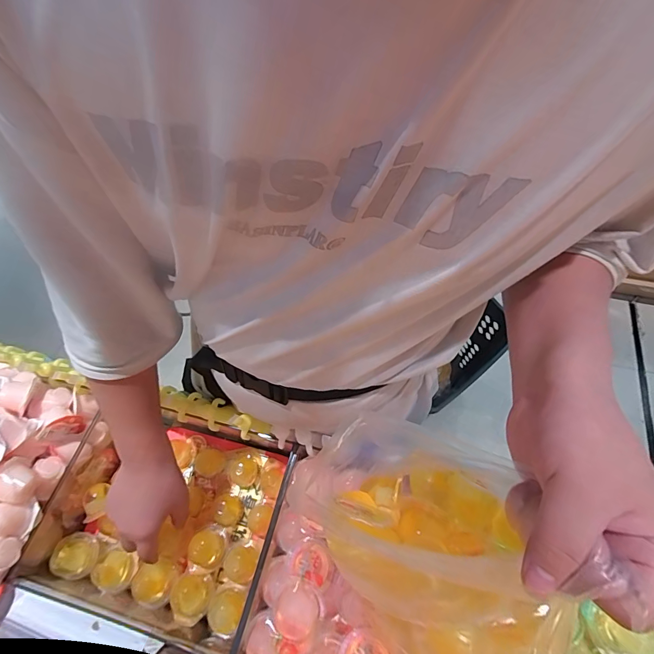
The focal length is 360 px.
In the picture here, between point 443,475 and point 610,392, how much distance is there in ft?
0.553

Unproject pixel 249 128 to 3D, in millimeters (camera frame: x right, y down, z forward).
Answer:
(-36, -93, 169)

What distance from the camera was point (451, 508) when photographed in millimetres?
330

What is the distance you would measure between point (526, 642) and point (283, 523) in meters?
0.293

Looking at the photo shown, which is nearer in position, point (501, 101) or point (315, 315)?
point (501, 101)

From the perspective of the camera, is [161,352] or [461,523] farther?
[161,352]

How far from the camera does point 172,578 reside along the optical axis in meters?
0.483

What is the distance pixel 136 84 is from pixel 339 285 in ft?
0.485

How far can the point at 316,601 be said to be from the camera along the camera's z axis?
394mm

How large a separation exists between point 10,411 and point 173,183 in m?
0.520

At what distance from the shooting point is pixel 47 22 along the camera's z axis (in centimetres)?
15.5

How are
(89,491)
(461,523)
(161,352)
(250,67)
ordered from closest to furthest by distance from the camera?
1. (250,67)
2. (461,523)
3. (161,352)
4. (89,491)

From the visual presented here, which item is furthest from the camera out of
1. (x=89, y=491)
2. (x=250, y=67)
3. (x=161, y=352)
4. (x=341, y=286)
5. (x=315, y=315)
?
(x=89, y=491)

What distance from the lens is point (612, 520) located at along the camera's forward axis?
178 mm

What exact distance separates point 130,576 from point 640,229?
0.687m

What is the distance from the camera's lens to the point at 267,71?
0.154 m

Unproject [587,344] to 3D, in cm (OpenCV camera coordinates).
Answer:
(17.0, 1.1, 23.6)

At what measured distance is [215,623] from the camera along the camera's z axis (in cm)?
44.0

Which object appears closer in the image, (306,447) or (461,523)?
(461,523)

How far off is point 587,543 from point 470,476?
0.144 meters

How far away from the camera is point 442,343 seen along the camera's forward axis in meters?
0.350

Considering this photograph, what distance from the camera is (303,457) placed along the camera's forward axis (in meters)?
0.493

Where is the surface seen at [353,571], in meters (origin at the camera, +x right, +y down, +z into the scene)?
(0.022, 0.203, 0.300)
